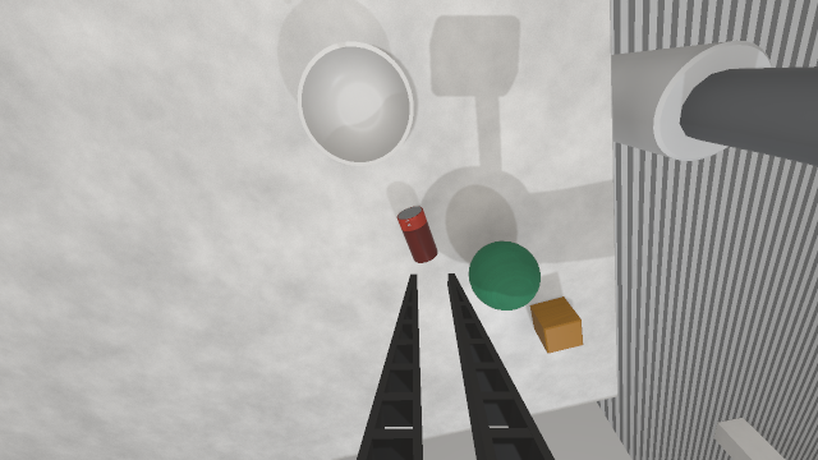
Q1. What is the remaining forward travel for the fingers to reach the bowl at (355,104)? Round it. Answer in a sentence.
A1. The fingertips would draw level with the bowl after a forward move of 13cm.

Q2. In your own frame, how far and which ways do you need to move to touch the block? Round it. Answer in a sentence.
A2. Getting the fingertips onto the block requires moving 14cm to the right, 13cm down and 10cm forward.

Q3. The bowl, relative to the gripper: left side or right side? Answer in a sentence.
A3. To line up with the bowl, the gripper must shift left.

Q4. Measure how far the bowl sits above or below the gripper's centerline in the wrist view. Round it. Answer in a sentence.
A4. From the hand camera's perspective, the bowl is offset from the gripper centerline by 8cm up.

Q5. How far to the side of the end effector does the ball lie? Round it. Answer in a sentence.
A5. The lateral offset of the ball from the gripper fingertips is 7cm to the right.

